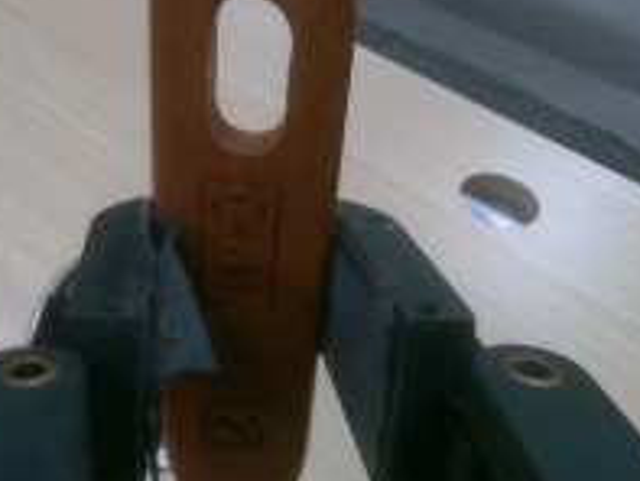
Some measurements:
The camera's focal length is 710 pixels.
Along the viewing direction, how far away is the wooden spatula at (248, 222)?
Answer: 9 cm
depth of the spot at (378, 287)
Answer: 8 cm
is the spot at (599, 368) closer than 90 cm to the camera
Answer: yes
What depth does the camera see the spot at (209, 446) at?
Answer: 11 cm
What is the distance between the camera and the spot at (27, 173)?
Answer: 42 cm
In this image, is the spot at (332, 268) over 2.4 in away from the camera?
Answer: yes
